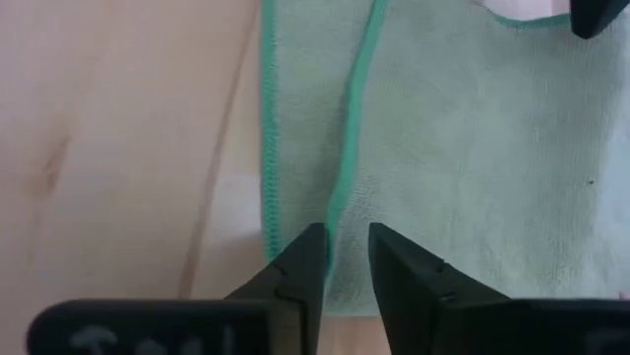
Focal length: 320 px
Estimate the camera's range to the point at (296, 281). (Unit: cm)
About 6.4 cm
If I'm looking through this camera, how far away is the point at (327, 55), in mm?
About 130 mm
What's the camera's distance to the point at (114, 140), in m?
About 0.099 m
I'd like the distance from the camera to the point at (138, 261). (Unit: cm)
About 9.7 cm
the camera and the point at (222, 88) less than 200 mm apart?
Yes
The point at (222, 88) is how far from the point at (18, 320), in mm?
About 89 mm
